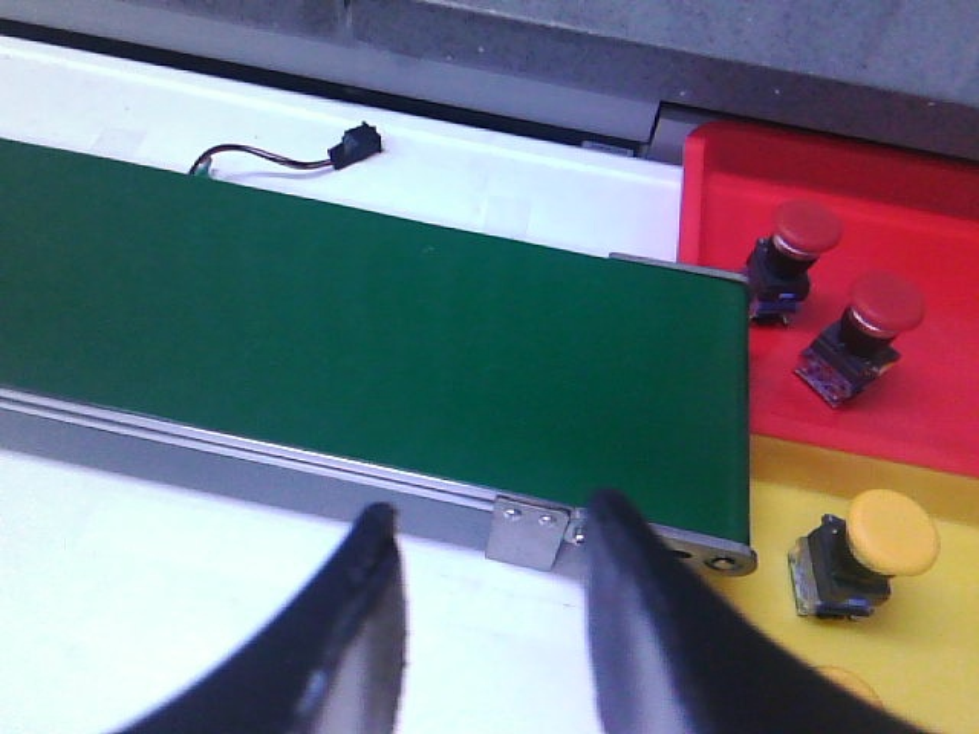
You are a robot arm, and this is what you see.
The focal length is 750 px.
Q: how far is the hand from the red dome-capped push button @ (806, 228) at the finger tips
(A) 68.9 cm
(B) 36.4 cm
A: (B) 36.4 cm
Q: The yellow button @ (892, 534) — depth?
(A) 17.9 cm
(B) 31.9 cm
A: (B) 31.9 cm
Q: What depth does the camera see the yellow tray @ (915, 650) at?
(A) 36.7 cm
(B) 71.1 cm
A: (A) 36.7 cm
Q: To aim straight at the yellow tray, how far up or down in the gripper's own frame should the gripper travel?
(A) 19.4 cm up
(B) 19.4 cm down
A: (B) 19.4 cm down
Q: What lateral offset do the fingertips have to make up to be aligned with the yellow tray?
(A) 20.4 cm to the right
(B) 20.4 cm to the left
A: (A) 20.4 cm to the right
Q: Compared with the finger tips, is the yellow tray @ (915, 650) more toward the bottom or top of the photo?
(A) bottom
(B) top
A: (A) bottom
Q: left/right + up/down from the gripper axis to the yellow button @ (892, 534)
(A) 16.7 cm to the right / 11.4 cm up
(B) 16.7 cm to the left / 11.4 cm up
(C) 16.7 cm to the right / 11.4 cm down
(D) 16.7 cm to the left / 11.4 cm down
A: (C) 16.7 cm to the right / 11.4 cm down
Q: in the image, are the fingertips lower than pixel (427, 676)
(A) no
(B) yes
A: (A) no
